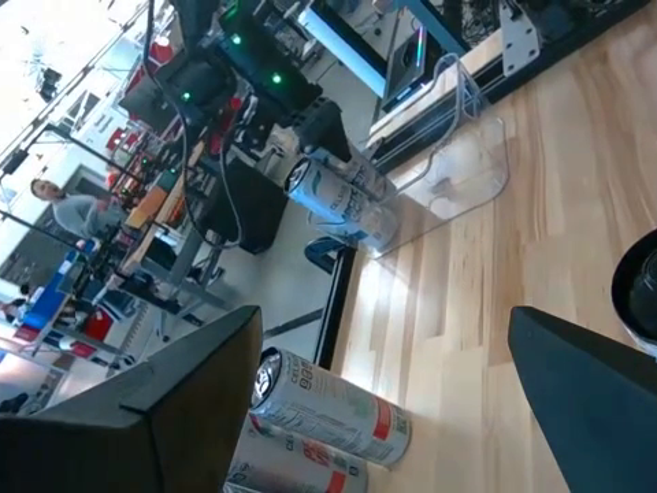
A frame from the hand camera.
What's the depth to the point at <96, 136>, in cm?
roughly 407.0 cm
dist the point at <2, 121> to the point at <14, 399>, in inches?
roughly 92.4 in
